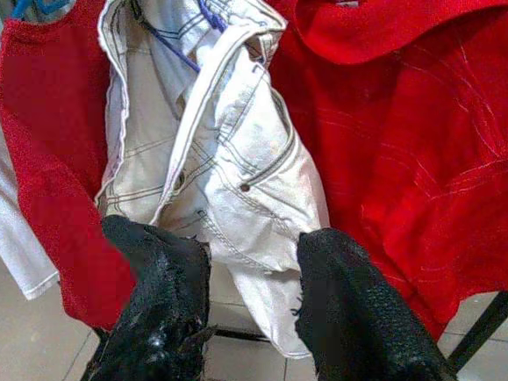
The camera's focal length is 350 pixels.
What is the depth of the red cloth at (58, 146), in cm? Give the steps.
Actual size ≈ 29.8 cm
Edges: (46, 24), (77, 318)
Size in the image = √((77 − 46)² + (318 − 24)²) = 296 px
Distance from the camera = focal length × actual size / size in the image = 350 × 29.8 / 296 = 35.2 cm
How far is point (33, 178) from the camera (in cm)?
29.3
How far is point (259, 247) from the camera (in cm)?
37.3
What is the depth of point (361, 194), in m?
0.374
